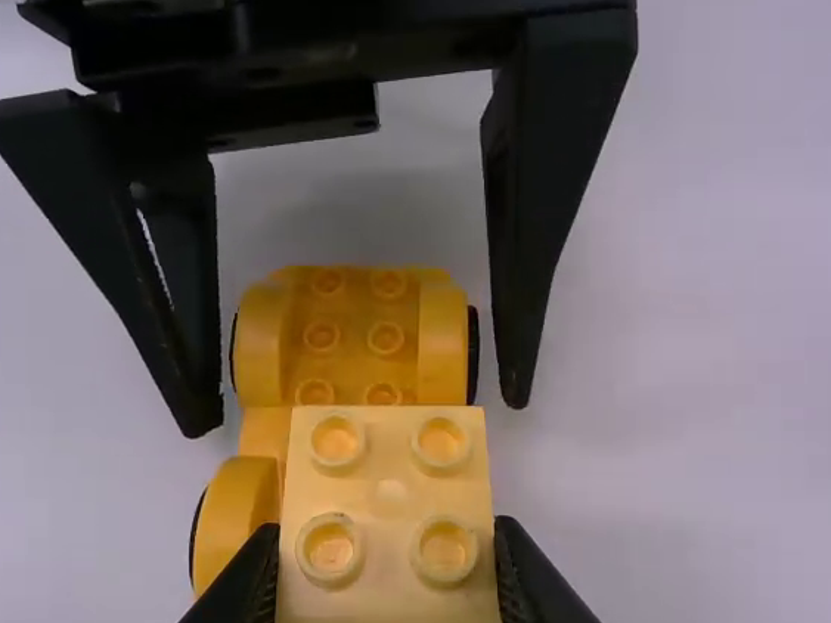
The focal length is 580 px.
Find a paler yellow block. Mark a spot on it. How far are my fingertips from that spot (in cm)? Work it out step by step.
Where the fingertips would meet: at (385, 555), depth ≈ 9.5 cm
Paler yellow block: at (387, 586), depth ≈ 8.1 cm
Ahead = object depth - fingertip depth = 8.1 - 9.5 = -1.4 cm
Right of the fingertips ≈ 0.0 cm
Down from the fingertips ≈ 0.0 cm
Total distance = √(ahead² + right² + down²) = √((-1.4)² + 0.0² + 0.0²) = 1.4 cm
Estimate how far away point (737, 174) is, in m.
0.191
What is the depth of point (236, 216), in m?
0.194
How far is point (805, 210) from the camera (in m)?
0.183
